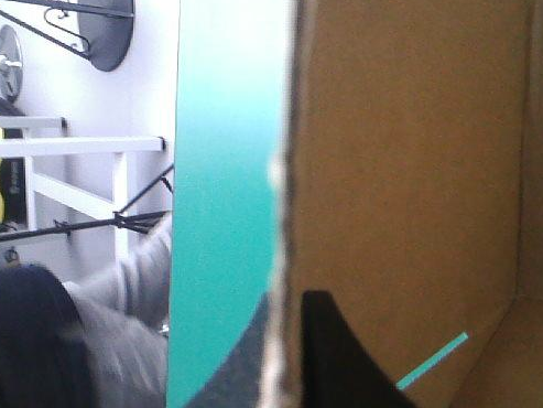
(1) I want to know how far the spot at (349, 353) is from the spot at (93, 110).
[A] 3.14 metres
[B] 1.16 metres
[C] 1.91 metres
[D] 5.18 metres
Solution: A
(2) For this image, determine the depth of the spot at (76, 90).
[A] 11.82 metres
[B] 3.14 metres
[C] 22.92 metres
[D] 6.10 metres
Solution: B
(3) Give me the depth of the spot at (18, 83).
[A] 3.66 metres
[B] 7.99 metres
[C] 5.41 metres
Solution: A
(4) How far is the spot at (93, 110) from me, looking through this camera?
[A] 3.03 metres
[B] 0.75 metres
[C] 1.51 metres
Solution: A
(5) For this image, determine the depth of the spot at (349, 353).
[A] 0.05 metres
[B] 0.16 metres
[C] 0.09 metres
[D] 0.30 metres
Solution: C
